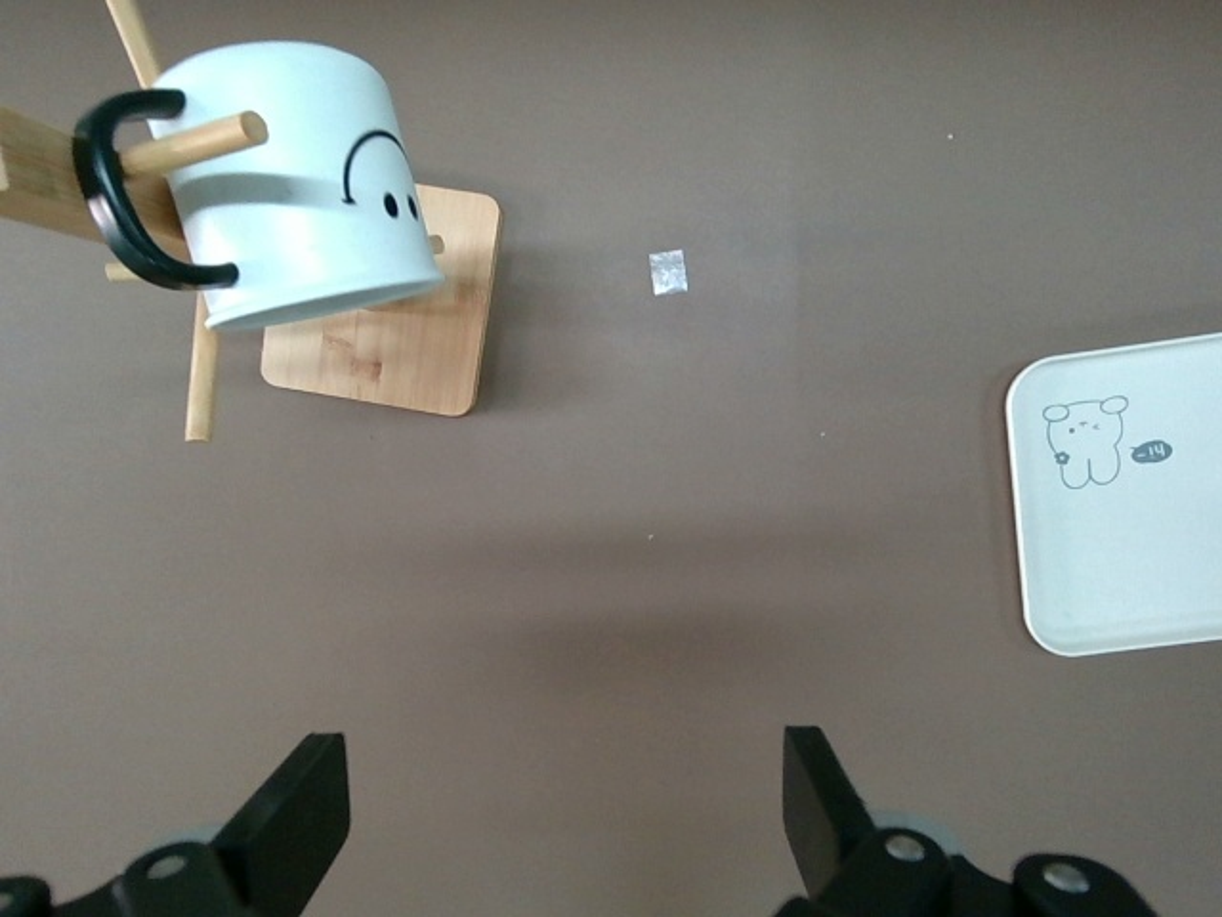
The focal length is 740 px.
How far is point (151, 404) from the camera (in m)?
0.56
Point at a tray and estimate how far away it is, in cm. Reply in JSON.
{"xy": [1114, 428], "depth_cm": 52.2}
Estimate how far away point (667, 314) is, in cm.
53.2
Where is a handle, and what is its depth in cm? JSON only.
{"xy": [100, 170], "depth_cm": 21.5}
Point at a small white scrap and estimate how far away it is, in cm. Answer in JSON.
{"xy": [669, 268], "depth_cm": 52.9}
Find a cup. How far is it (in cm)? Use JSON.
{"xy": [302, 224], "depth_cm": 24.6}
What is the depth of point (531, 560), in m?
0.56
